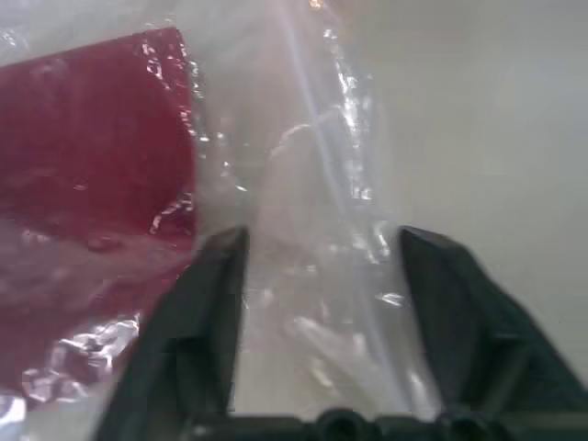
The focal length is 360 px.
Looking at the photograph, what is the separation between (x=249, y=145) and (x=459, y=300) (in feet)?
0.240

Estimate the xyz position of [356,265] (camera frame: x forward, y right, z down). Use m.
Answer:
(0.100, 0.017, 0.012)

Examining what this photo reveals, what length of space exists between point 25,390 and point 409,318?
0.316ft

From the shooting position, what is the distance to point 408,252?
0.309 feet

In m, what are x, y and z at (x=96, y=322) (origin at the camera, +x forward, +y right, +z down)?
(0.090, -0.050, 0.025)

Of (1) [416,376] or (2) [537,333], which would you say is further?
(1) [416,376]

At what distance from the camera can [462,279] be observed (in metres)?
0.073

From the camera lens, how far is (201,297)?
0.216ft

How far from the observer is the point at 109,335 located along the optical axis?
8.9cm

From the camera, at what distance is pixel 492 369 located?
0.220ft

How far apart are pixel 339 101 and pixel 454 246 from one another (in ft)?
0.175

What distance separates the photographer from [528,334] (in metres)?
0.064

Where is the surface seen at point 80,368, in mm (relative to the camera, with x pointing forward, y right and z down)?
(86, -52, 36)

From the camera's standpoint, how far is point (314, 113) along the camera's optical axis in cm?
10.7

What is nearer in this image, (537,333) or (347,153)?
(537,333)

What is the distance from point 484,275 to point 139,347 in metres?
0.067

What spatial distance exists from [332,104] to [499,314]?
0.234 ft

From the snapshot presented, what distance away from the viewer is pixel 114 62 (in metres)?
0.104

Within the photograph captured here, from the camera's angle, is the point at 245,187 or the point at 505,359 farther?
the point at 245,187

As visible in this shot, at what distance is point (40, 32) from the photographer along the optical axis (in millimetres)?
129

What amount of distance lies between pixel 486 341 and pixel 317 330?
0.043 meters
